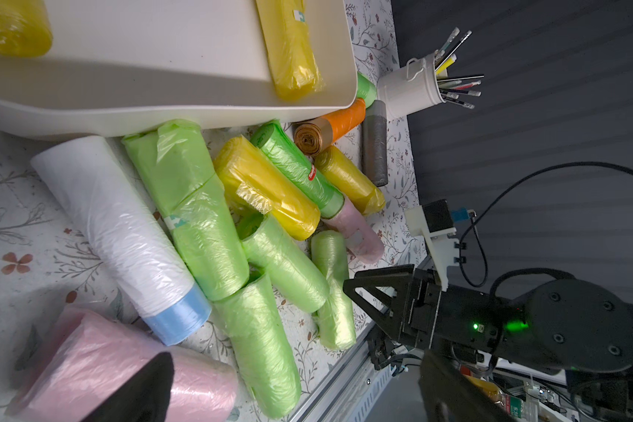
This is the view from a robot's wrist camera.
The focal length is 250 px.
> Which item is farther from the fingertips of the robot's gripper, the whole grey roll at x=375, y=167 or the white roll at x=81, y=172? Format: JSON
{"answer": "whole grey roll"}
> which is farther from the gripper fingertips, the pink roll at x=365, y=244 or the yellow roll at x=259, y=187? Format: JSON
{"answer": "pink roll"}
